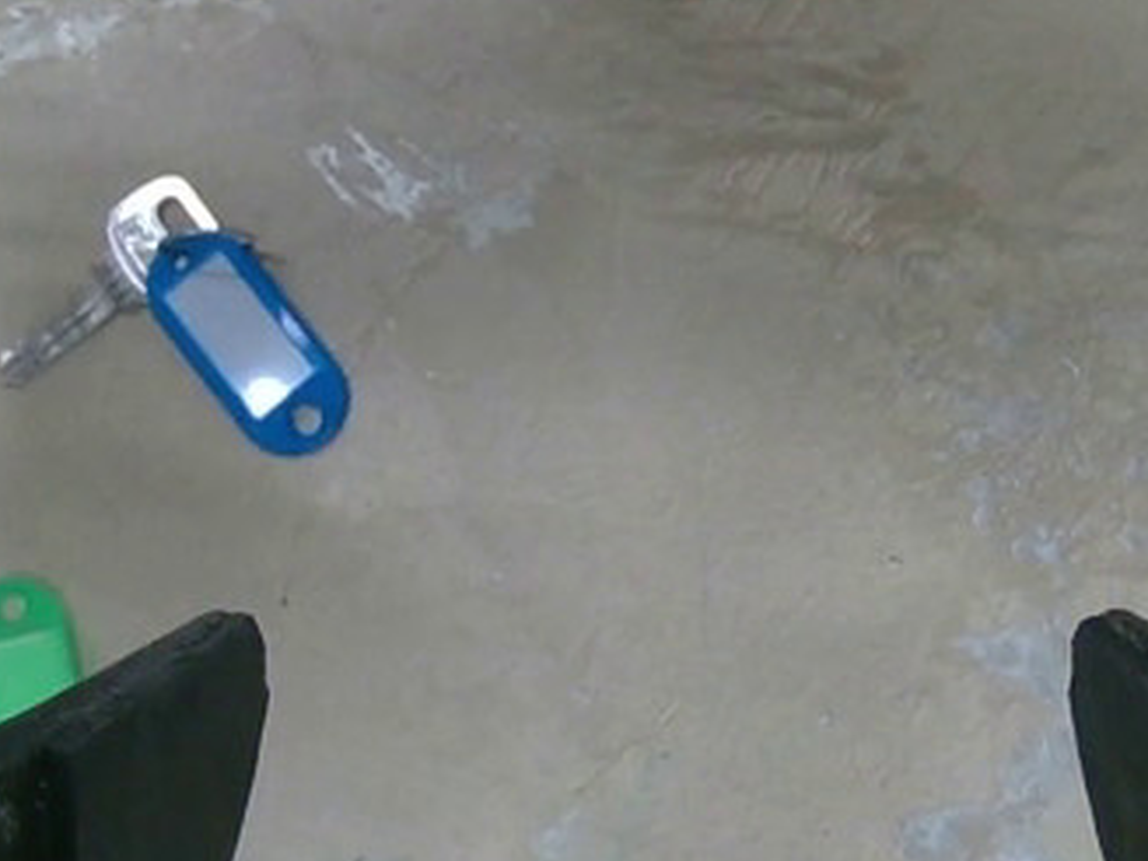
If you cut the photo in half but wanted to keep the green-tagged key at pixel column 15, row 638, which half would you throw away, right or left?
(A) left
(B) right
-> B
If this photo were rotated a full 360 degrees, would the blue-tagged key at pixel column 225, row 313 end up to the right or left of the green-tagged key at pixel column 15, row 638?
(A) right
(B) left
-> A
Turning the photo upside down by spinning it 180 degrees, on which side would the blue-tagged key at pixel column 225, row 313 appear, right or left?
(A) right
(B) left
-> A
